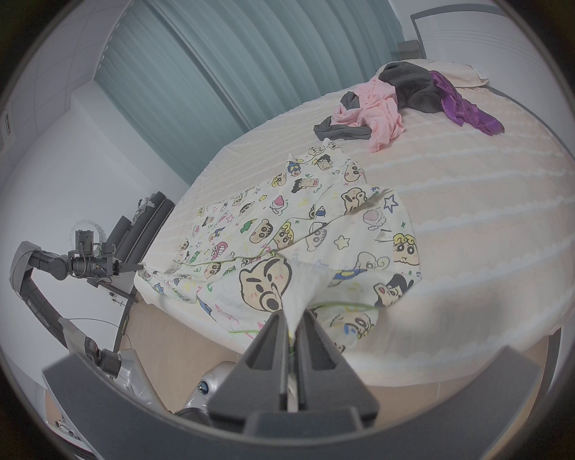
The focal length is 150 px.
### Give an estimate of the distance between the surface at column 318, row 134 and the surface at column 374, row 109.
19.3 cm

### am i right that the surface at column 232, row 191 is further from camera than the surface at column 207, row 227
Return a boolean.
True

### Along the viewing direction, how far away is the surface at column 318, row 134?
43.9 cm

### Taking the surface at column 397, row 305 as the closer one, how much farther is the surface at column 426, row 199?
4.5 cm

### depth of the surface at column 285, row 245
25.6 cm

